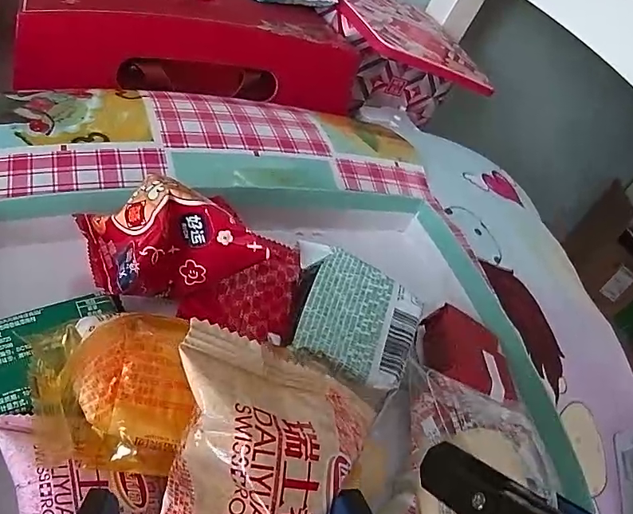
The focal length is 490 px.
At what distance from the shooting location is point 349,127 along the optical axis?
396 mm

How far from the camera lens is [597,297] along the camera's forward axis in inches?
56.02

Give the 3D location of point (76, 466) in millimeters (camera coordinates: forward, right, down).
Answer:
(127, -73, 63)

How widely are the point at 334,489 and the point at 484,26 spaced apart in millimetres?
898

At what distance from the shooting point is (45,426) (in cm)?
12.3

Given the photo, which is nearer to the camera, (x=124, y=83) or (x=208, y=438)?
(x=208, y=438)

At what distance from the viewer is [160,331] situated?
13.4cm

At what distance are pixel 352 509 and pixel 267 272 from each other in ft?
0.503

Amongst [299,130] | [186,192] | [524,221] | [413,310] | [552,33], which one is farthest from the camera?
[552,33]

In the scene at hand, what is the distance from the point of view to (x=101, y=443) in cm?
12.3

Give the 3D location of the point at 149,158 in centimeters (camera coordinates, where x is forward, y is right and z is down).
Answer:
(28.3, -9.8, -6.3)

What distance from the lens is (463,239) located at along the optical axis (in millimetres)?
370

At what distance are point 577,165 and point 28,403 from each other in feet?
4.654

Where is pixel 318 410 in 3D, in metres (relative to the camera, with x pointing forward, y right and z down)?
(0.120, 0.001, 0.039)

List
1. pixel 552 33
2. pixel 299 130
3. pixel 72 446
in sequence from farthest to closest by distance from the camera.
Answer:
1. pixel 552 33
2. pixel 299 130
3. pixel 72 446

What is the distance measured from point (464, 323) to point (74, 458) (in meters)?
0.212

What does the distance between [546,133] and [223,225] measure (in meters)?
1.117

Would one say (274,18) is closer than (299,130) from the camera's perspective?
No

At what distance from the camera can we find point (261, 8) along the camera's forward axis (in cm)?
48.3

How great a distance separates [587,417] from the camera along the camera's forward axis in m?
0.305

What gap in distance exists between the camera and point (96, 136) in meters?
0.277

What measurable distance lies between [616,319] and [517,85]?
970 millimetres

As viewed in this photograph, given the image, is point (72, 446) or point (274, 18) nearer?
point (72, 446)
